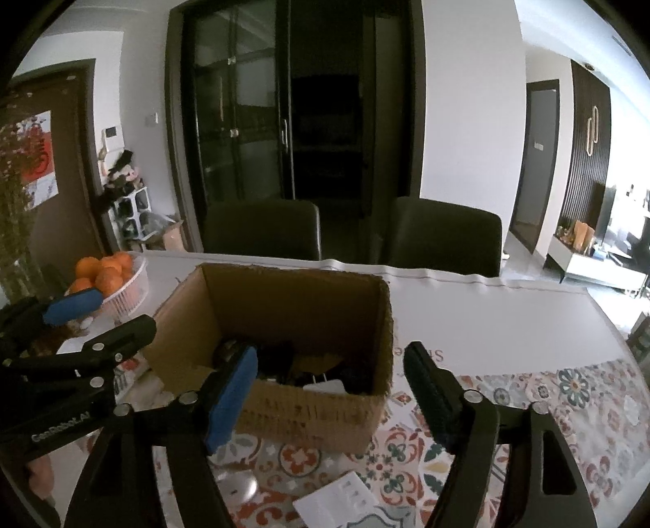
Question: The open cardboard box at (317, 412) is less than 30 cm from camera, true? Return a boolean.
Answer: true

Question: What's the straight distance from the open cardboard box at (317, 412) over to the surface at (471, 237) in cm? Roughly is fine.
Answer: 70 cm

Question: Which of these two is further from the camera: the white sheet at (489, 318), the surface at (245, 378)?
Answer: the white sheet at (489, 318)

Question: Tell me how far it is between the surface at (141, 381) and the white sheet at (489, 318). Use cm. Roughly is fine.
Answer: 64 cm

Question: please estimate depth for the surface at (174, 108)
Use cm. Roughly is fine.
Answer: 122 cm

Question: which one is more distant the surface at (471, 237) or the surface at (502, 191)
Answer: the surface at (502, 191)

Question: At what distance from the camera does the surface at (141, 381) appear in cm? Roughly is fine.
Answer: 30 cm

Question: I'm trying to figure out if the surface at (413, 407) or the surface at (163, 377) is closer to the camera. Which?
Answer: the surface at (163, 377)

